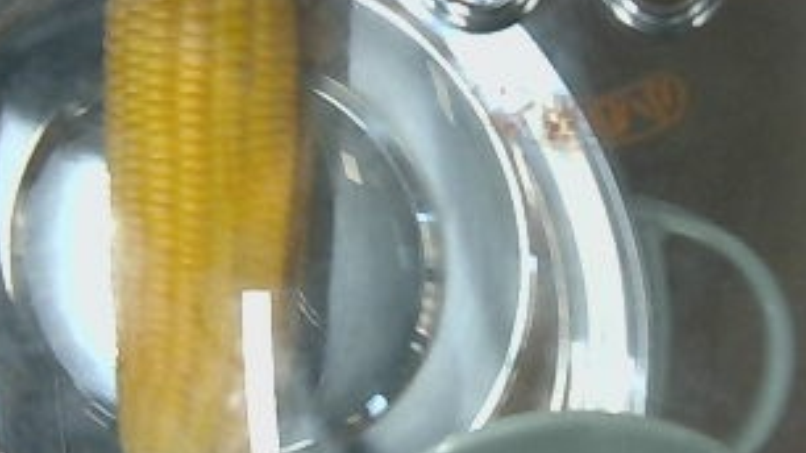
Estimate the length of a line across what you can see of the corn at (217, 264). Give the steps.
Real span ~ 4.4 cm
Edges: (114, 264), (288, 264)
Span in the image = 288 - 114 = 174 px
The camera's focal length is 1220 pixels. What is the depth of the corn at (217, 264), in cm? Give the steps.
Distance = focal length * real span / span in the image = 1220 * 4.4 / 174 = 30.9 cm
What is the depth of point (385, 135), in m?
0.307
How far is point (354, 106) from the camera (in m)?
0.309
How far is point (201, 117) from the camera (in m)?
0.300
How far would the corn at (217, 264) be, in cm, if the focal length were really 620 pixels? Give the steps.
Distance = focal length * real span / span in the image = 620 * 4.4 / 174 = 15.7 cm
